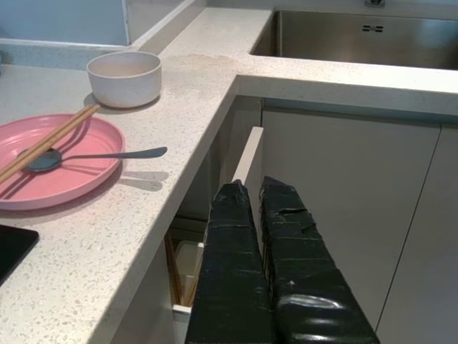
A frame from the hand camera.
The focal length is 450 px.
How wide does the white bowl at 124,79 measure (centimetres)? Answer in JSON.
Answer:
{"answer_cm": 10.4}
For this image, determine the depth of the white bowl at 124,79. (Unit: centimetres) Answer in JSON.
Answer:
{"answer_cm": 63.6}
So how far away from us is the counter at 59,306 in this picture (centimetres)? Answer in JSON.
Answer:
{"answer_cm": 37.8}
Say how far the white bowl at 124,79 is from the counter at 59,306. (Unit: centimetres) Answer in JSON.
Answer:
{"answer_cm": 37.3}
